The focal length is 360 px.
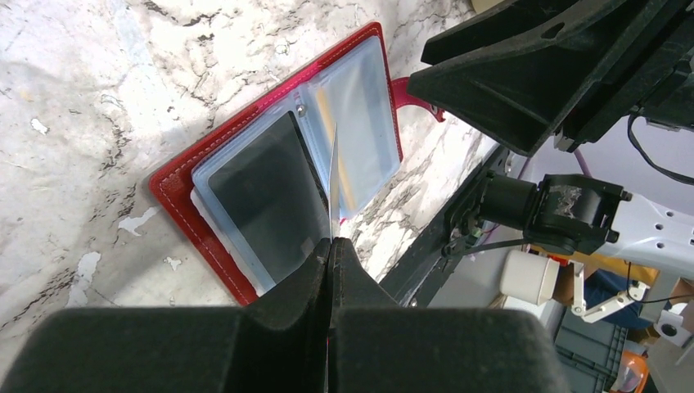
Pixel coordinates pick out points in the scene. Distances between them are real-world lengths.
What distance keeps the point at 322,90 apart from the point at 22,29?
0.373ft

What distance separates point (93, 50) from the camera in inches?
4.33

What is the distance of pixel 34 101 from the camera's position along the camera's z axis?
4.04 inches

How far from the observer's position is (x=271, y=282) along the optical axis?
18.8cm

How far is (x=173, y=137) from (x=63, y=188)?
0.04 meters

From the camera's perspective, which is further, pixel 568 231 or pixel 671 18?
pixel 568 231

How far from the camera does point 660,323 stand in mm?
738

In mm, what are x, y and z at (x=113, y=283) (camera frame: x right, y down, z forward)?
(-91, 32, 135)

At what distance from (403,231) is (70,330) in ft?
1.00

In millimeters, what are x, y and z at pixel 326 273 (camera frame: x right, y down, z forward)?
(-7, 21, 103)

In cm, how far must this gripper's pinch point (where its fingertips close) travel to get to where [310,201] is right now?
5.3

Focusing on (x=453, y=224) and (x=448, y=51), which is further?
(x=453, y=224)

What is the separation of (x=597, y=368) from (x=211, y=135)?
2.75 meters

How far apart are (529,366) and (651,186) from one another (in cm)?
78.3

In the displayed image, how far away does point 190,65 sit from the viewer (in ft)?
0.44

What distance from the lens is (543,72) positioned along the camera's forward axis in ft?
0.56

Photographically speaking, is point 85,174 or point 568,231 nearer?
point 85,174

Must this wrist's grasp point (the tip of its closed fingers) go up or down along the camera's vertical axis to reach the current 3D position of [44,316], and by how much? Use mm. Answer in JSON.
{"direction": "down", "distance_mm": 21}

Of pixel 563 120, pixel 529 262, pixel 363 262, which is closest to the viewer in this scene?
pixel 563 120

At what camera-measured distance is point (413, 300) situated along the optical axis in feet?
1.28

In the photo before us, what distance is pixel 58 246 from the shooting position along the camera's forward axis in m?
0.12

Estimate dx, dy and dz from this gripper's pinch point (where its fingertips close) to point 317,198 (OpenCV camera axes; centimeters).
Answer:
(-1.1, -2.0, 5.3)

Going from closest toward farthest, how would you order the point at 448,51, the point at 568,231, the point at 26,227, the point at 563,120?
the point at 26,227, the point at 563,120, the point at 448,51, the point at 568,231

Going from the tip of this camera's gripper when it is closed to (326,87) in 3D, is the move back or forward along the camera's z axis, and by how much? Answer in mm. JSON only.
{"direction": "forward", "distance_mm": 33}

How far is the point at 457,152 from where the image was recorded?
0.38 meters

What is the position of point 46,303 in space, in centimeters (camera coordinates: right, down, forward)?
(-10.3, 3.5, 11.9)

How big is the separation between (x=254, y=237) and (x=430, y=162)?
0.685ft
